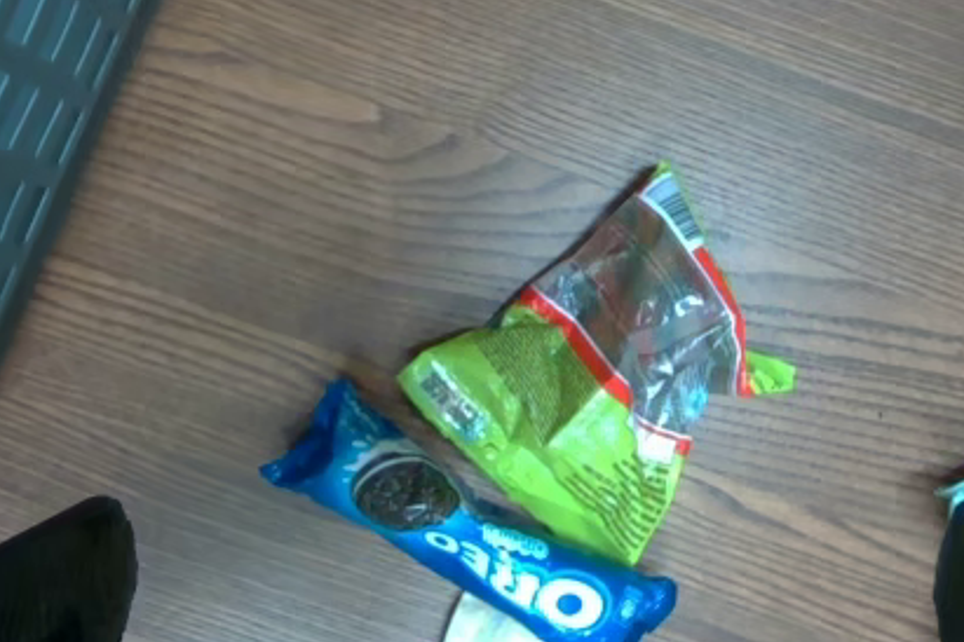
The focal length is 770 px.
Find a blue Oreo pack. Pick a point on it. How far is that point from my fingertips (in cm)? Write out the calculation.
Where the fingertips would meet: pixel (516, 543), depth ≈ 9.5 cm
Blue Oreo pack: pixel (357, 467), depth ≈ 34.1 cm
Ahead = object depth - fingertip depth = 34.1 - 9.5 = 24.6 cm
Right of the fingertips ≈ -7.3 cm
Down from the fingertips ≈ 5.3 cm
Distance = √(ahead² + right² + down²) = √(24.6² + (-7.3)² + 5.3²) = 26.2 cm
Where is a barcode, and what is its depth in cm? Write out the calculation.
Position in the image: (664, 197)
Opposite edges: (656, 182), (688, 245)
Size in the image = √((688 - 656)² + (245 - 182)²) = 71 px
Actual size ≈ 3.4 cm
Depth = focal length · actual size / size in the image = 770 · 3.4 / 71 = 36.9 cm
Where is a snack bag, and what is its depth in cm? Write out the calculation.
Position in the image: (564, 390)
Opposite edges: (498, 482), (733, 296)
Size in the image = √((733 - 498)² + (482 - 296)²) = 300 px
Actual size ≈ 13.9 cm
Depth = focal length · actual size / size in the image = 770 · 13.9 / 300 = 35.7 cm
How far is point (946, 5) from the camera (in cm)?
40.0
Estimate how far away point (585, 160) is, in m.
0.386
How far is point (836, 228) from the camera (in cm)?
39.4
